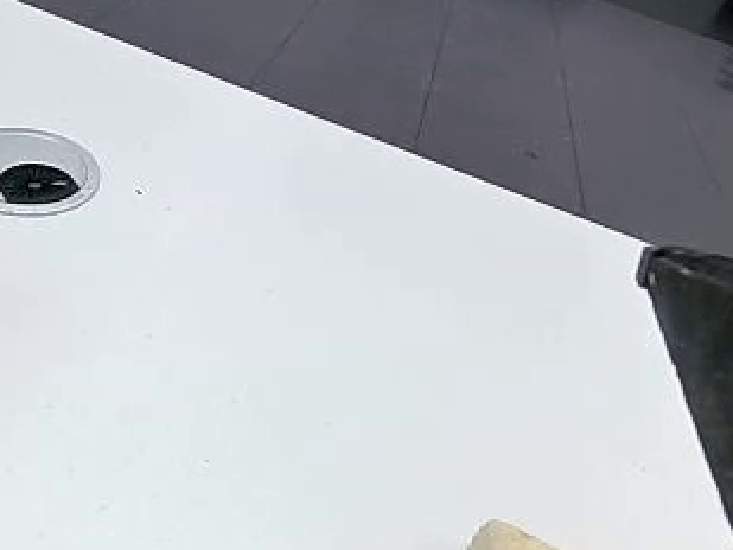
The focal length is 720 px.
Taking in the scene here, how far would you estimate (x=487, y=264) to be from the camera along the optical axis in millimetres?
344

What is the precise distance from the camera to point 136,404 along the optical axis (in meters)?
0.22

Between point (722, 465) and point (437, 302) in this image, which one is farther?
point (437, 302)

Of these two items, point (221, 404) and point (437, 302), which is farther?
point (437, 302)

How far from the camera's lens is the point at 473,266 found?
0.34 metres

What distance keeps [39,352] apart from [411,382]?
0.13m

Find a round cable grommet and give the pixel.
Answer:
(22, 176)

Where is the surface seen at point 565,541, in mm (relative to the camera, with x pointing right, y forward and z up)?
(61, 239, -82)

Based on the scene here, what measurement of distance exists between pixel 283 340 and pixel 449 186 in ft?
0.53

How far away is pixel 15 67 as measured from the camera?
0.33m

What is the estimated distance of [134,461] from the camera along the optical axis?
0.676 feet

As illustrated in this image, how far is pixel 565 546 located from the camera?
9.38 inches

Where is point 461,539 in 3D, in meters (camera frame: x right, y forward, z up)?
(0.028, 0.226, -0.078)

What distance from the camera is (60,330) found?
0.752ft

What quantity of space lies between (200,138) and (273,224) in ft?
0.22

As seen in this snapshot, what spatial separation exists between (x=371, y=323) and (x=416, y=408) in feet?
0.13

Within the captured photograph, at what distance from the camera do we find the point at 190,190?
1.011 ft

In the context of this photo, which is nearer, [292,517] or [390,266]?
[292,517]
